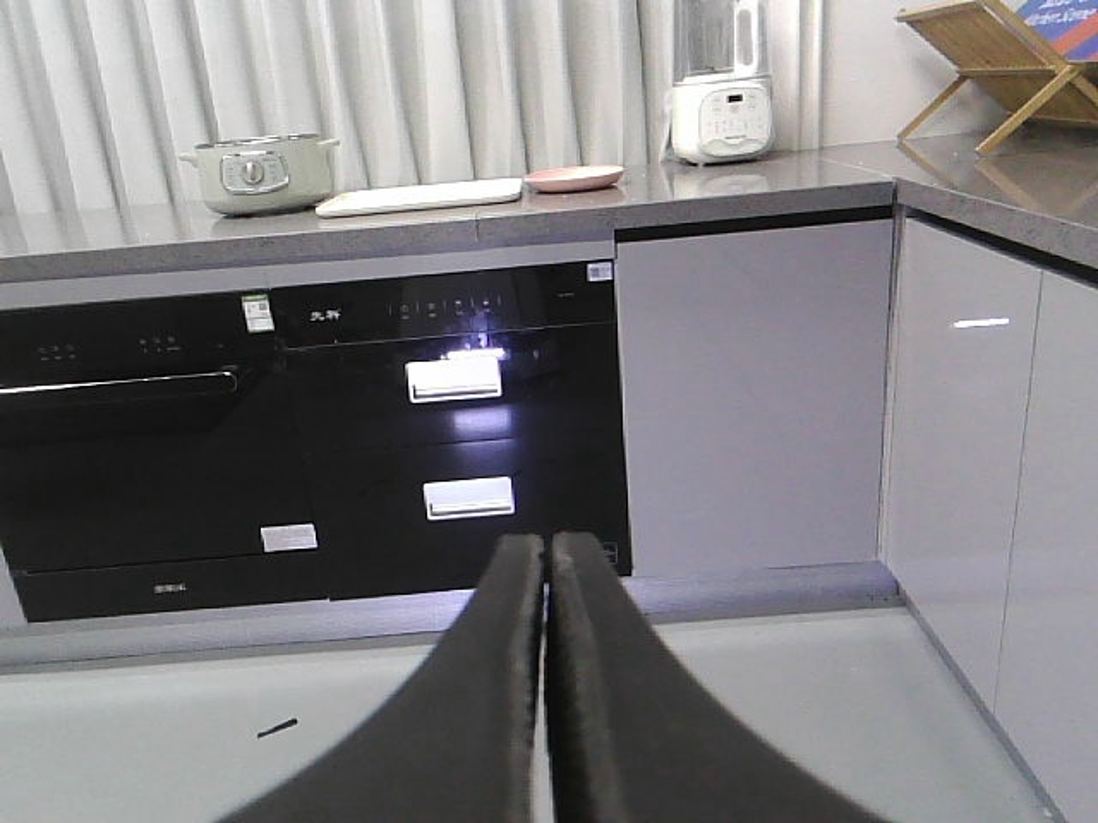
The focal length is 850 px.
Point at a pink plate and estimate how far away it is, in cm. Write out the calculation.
Location: (573, 179)
Edges: (527, 183), (620, 175)
Size in the image = √((620 - 527)² + (183 - 175)²) = 93 px
Real size ≈ 17.4 cm
Depth = focal length · real size / size in the image = 850 · 17.4 / 93 = 159.0 cm
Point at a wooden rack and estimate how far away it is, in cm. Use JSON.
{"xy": [997, 52], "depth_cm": 160.4}
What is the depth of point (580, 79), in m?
1.945
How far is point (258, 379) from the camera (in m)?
1.507
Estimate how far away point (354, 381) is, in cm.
151.2
